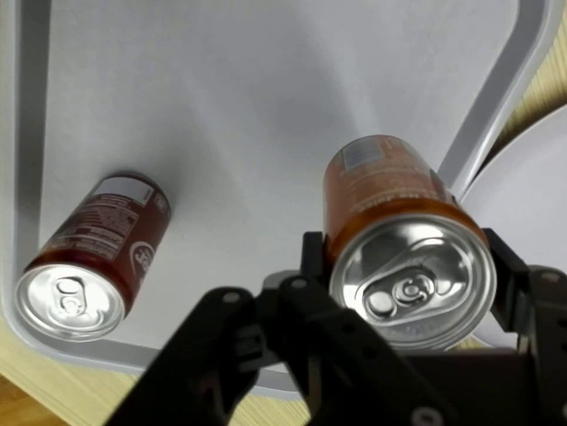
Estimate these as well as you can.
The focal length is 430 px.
* **closer: the dark red can at 105,228 or the orange can at 383,177:** the orange can
* **the dark red can at 105,228 overall length:** 11.3 cm
* **required jaw opening for the dark red can at 105,228:** 5.7 cm
